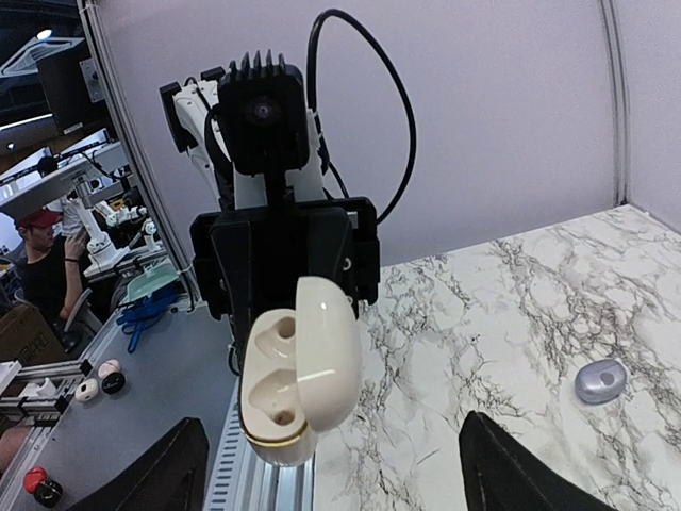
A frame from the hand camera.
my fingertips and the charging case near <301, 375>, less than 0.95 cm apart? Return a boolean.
false
